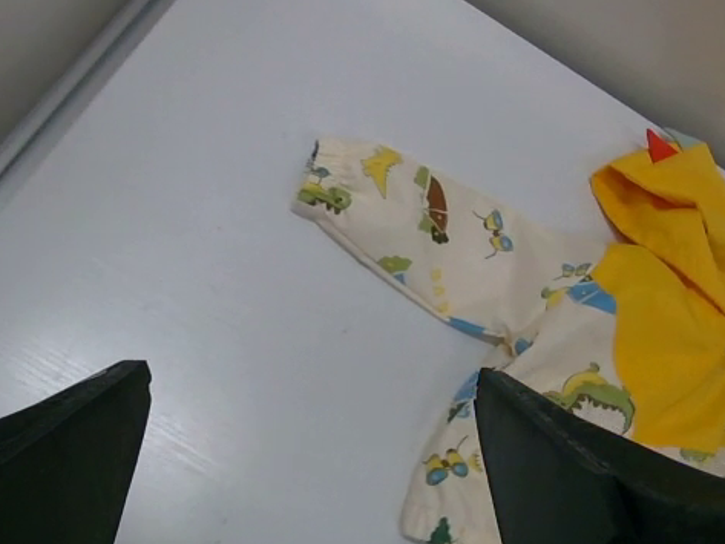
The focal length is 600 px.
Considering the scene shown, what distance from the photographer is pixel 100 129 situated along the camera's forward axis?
515 millimetres

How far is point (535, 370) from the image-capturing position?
527 mm

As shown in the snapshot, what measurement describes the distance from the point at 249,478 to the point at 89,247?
0.225 m

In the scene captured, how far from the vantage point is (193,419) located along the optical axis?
17.93 inches

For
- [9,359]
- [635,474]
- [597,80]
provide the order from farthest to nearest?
1. [597,80]
2. [9,359]
3. [635,474]

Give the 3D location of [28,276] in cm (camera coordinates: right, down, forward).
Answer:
(-25.9, 0.3, 45.4)

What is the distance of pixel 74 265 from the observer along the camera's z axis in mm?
468

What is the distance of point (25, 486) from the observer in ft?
0.287

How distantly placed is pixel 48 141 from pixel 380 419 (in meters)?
0.365

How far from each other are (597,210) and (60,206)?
52.9 centimetres

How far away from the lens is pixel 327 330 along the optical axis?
0.516 m

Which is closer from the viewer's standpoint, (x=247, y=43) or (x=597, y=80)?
(x=247, y=43)

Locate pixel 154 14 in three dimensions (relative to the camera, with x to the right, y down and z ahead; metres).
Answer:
(-0.198, -0.244, 0.576)

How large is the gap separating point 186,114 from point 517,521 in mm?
510

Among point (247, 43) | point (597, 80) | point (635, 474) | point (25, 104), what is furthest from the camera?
point (597, 80)

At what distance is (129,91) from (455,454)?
42.3 cm

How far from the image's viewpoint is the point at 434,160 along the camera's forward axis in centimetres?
61.6

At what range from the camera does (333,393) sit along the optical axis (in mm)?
498

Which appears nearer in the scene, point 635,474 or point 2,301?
point 635,474

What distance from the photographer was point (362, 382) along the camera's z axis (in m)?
0.510

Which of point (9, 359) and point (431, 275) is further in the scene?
point (431, 275)

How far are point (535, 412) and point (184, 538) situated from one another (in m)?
0.394

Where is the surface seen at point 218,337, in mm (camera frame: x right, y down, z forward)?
(-117, 54, 484)
